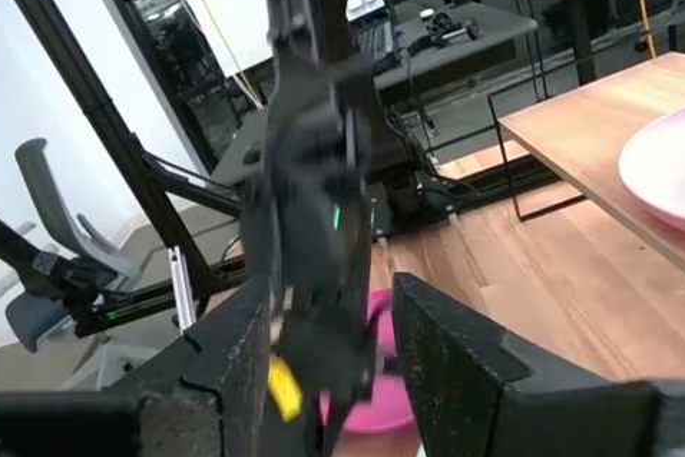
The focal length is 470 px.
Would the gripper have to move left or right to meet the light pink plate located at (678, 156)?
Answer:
Right
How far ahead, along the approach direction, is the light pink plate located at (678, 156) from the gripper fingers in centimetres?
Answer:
22.7 centimeters
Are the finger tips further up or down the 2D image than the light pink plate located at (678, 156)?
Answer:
Down
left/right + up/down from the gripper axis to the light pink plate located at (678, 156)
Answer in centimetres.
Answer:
26.8 centimeters to the right, 2.2 centimeters down
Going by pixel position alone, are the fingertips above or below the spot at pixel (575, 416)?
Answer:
Above
